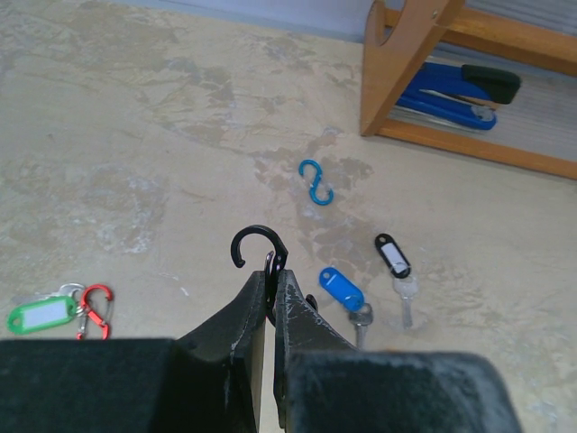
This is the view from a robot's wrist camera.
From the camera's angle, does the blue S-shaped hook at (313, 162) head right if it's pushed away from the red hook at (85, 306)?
yes
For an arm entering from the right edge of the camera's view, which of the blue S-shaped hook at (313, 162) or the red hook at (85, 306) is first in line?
the blue S-shaped hook
